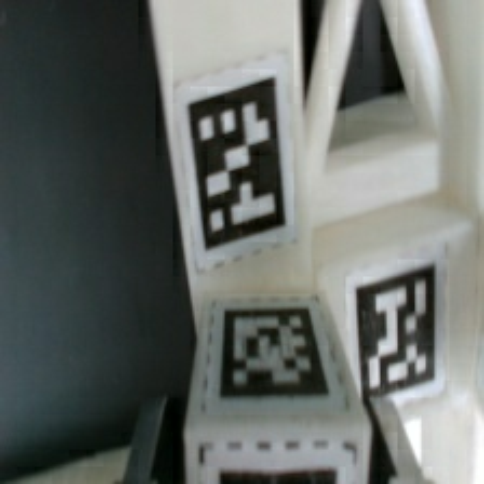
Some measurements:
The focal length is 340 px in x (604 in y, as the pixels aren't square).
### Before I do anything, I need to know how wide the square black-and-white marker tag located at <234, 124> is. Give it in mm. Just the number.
25

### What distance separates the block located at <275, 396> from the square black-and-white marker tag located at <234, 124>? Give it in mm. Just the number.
36

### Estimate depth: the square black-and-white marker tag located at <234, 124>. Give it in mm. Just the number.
78

